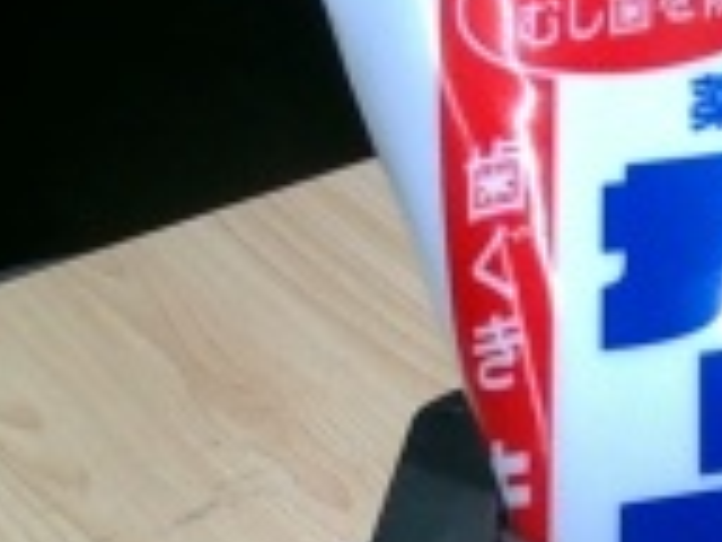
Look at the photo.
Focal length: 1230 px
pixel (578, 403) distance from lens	3.0 in
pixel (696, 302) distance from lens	2.9 in
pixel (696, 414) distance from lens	3.0 in
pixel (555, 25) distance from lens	2.9 in
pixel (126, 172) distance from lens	38.1 in
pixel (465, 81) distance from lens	3.0 in
